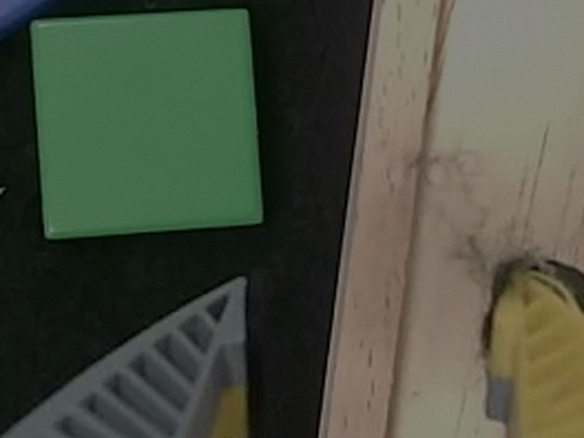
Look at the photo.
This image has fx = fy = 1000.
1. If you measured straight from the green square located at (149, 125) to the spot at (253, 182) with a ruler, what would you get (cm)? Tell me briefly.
Best guess: 1.9 cm.
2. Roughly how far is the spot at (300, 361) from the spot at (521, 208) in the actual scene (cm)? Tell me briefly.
Roughly 4.6 cm.
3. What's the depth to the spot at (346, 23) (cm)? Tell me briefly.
Around 17.0 cm.
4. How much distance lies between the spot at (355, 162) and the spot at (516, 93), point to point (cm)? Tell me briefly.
It comes to 3.0 cm.
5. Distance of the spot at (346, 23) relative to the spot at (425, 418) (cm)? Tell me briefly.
I get 6.8 cm.
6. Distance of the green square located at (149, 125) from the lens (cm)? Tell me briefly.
Maybe 16.1 cm.
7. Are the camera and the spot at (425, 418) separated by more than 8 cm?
Yes.
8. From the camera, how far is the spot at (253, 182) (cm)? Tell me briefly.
Close to 16.2 cm.
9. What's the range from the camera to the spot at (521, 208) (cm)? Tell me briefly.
Estimated at 17.1 cm.
